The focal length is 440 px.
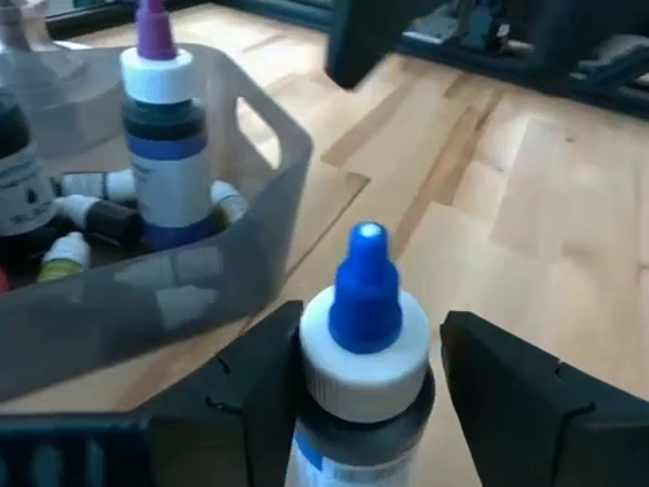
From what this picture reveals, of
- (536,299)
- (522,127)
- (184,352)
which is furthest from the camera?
(522,127)

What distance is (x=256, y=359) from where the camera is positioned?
75 mm

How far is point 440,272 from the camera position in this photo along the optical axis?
0.683 feet

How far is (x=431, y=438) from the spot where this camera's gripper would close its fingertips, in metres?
0.068

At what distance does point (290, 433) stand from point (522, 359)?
4.9cm

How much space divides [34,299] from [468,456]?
158mm

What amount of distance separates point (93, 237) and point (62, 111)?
12.7 cm

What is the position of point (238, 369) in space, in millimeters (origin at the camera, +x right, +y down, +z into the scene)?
(-14, 20, 70)

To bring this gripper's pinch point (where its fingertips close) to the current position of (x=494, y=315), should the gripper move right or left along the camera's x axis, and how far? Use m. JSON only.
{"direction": "right", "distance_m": 0.062}

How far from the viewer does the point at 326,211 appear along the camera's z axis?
0.769 feet

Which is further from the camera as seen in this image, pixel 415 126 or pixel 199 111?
pixel 415 126

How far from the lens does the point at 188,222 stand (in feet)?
0.663

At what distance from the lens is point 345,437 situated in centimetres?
9.2

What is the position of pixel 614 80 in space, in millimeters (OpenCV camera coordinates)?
(270, -152, 399)

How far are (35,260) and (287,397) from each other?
174 millimetres

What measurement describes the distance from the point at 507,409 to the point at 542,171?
9.73 inches

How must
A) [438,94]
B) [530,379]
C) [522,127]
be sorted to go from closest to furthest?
[530,379] → [522,127] → [438,94]

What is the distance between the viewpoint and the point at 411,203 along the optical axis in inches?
9.68

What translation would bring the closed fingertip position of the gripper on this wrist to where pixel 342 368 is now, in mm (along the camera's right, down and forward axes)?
(-9, 4, -25)

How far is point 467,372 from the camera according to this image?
0.089 m

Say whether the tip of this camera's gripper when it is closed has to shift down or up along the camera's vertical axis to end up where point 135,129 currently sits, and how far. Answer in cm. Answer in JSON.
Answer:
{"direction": "up", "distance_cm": 6.8}

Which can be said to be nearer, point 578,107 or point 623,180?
point 623,180

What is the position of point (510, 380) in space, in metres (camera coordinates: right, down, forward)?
(0.031, 0.023, 0.072)

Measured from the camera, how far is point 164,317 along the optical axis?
0.178 m

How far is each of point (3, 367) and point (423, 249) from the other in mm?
180

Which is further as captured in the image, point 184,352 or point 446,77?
point 446,77

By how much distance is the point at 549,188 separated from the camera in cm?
26.6
